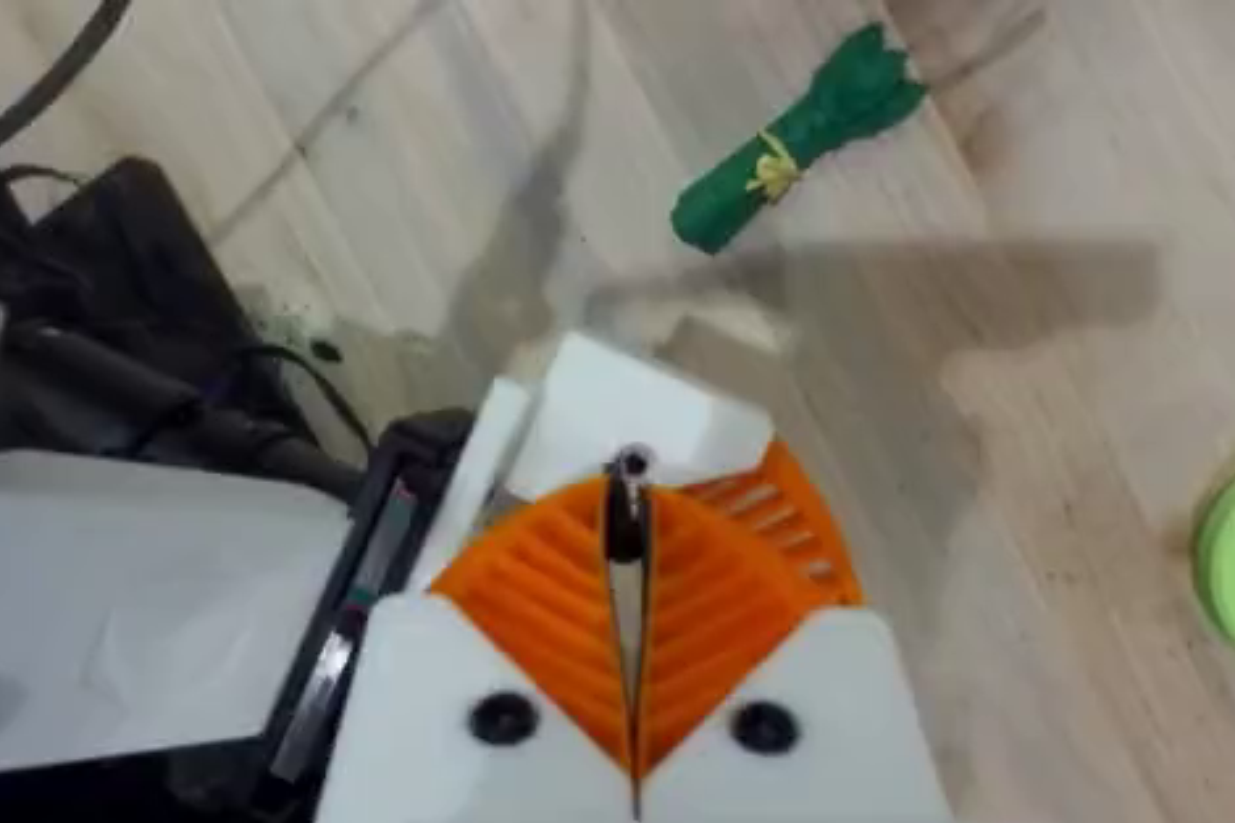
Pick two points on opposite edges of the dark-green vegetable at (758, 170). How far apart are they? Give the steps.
Actual span ≈ 9.9 cm
Edge pixels: (679, 235), (907, 52)
Span in the image = √((907 − 679)² + (235 − 52)²) = 292 px
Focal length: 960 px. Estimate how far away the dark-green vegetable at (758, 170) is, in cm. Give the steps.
Depth = focal length × actual span ÷ span in the image = 960 × 9.9 ÷ 292 = 32.5 cm
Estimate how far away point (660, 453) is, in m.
0.210
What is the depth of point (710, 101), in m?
0.367
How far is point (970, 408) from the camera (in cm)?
36.9
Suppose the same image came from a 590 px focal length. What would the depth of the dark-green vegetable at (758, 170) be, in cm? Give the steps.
Depth = focal length × actual span ÷ span in the image = 590 × 9.9 ÷ 292 = 20.0 cm
